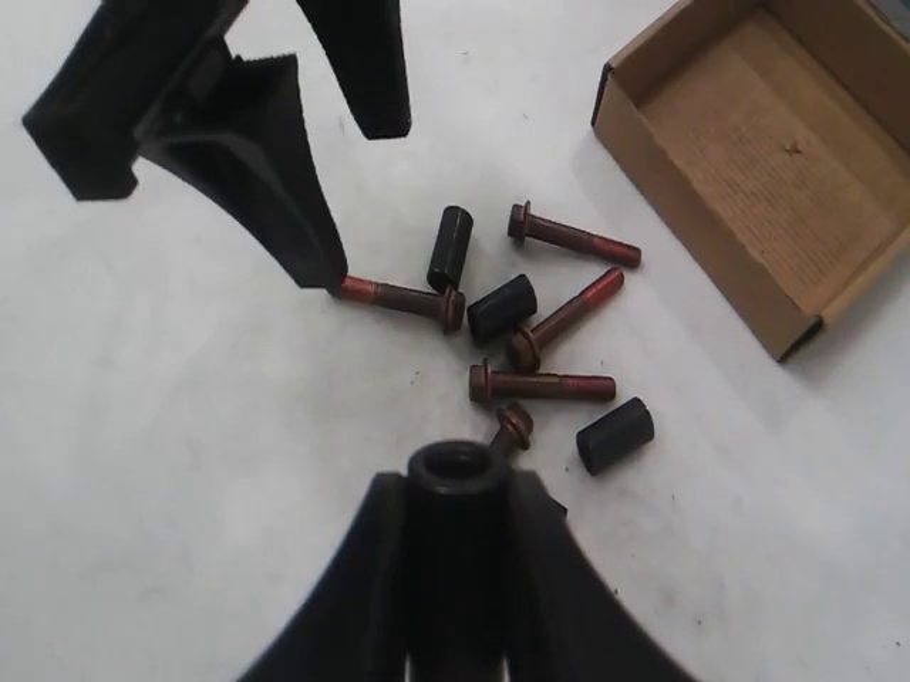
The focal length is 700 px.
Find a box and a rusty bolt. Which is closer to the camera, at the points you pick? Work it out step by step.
Box: at (754, 117), depth ≈ 36.0 cm
Rusty bolt: at (488, 384), depth ≈ 29.0 cm
Depths: 29.0 < 36.0
Closer to the camera: rusty bolt
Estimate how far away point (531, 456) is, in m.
0.29
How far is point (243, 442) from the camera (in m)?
0.29
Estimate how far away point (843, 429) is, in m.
0.30
